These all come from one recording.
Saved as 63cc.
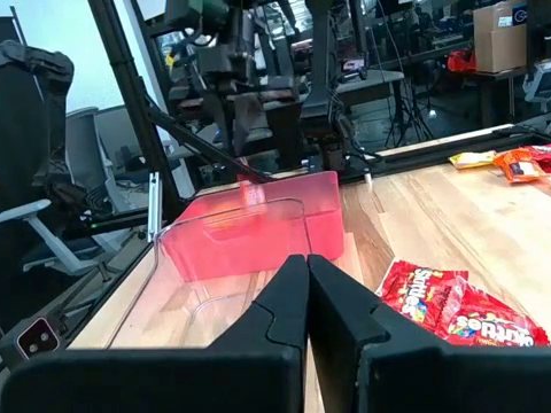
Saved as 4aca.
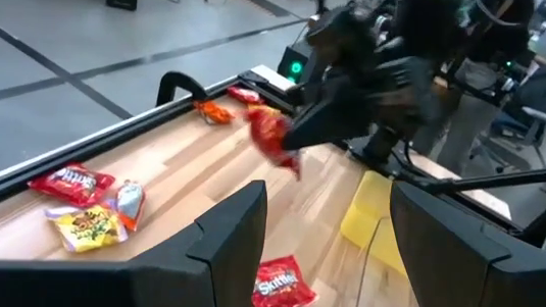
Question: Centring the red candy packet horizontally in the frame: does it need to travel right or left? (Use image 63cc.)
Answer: left

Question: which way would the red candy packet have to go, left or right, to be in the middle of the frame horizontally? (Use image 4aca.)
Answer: right

